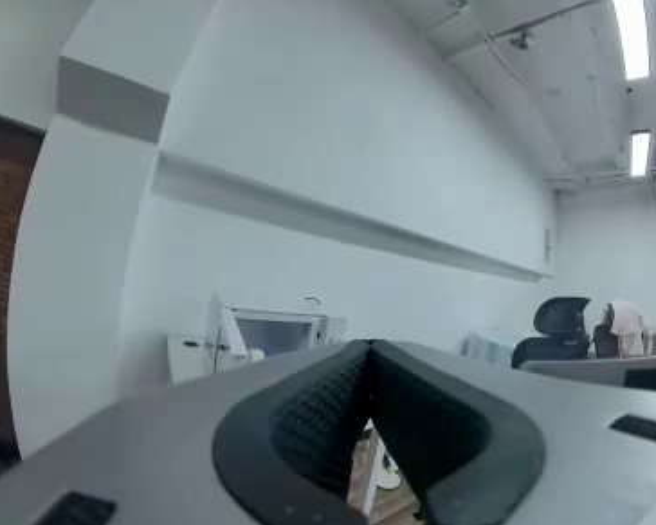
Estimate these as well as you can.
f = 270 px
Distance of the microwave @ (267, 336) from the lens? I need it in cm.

91.4

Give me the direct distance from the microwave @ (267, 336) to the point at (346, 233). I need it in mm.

810

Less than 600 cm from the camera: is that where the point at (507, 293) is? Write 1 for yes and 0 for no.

1

